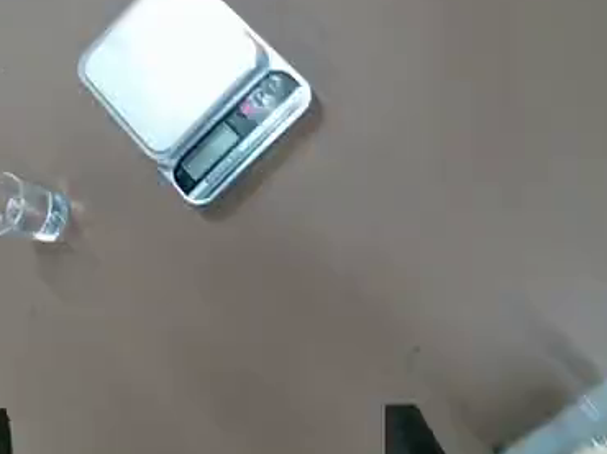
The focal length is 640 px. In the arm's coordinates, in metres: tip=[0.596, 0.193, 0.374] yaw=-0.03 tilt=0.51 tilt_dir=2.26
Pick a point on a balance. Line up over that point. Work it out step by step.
Balance: at (186, 82)
Where the gripper would land: (395, 373)
Error right in the image ~ -0.164 m
Error up in the image ~ 0.254 m
Image right, in the arm's axes = (cos(yaw), sin(yaw)) = (cos(-0.03), sin(-0.03)) = (1.000, -0.030)
Image up, in the arm's axes = (-sin(yaw), cos(yaw)) = (0.030, 1.000)
Move = error right * image right + error up * image up = -0.164 * (1.000, -0.030) + 0.254 * (0.030, 1.000) = (-0.156, 0.259) m
Target = tip + move = (0.596, 0.193) + (-0.156, 0.259) = (0.440, 0.452) m
Length of the move = sqrt((-0.156)**2 + 0.259**2) = 0.302 m
Lined up before the move (within 0.02 m)? 0.302 >= 0.02, so no
